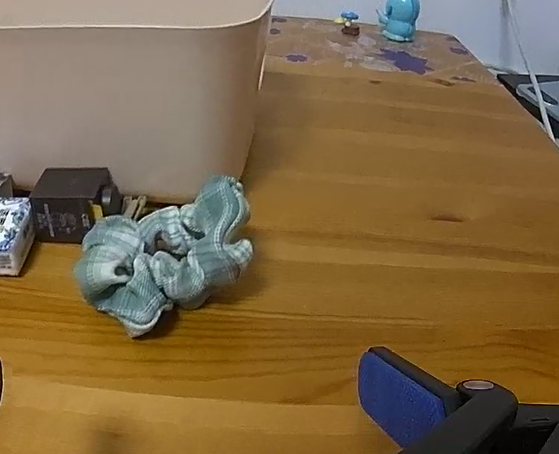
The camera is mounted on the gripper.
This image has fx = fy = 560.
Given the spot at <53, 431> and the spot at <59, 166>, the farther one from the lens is the spot at <59, 166>.
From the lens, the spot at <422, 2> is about 733 millimetres away.
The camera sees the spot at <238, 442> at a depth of 215 millimetres.
